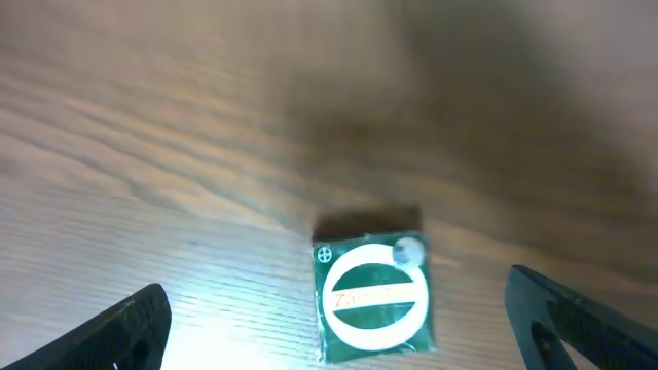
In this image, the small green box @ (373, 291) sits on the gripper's right.
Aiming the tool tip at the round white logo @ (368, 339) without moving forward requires 1 in to the right and 3 in down.
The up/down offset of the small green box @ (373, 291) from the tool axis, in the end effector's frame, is 2 in down.
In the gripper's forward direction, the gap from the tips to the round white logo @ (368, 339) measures 2 in.
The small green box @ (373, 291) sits 7 in from the camera.
